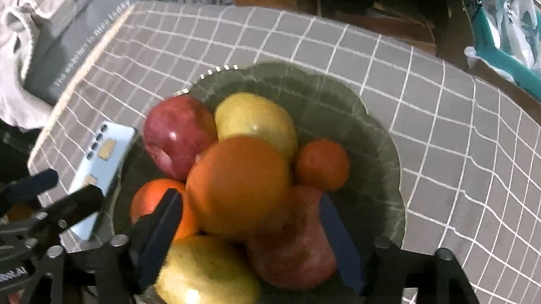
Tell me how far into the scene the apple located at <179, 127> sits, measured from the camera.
18.1 cm

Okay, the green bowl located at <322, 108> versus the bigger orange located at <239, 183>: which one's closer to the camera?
the bigger orange

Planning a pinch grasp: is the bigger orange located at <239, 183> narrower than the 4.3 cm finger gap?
no

